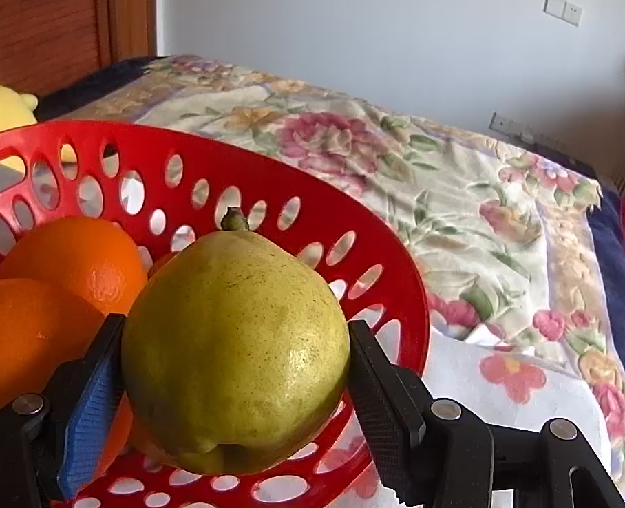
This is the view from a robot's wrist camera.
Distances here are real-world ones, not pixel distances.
Input: Measure how far the spot at (407, 288) and the spot at (375, 122) are from each other.
Output: Best guess: 98.7 cm.
Input: Is the spot at (375, 122) in excess of 200 cm from the lens?
Output: No
Input: Pick the farther one: the spot at (308, 63) or the spot at (407, 288).
Output: That would be the spot at (308, 63).
Input: Out of the spot at (453, 85) and the spot at (268, 84), which is closer in?
Output: That would be the spot at (268, 84).
Input: what is distance of the spot at (279, 255) to the camera
Output: Roughly 10.6 cm.
Input: how far away is the spot at (315, 504) from the camera in this shot
Output: About 9.4 cm.
Input: How far is the spot at (453, 85) located from the spot at (268, 84)?
Output: ~98.4 cm
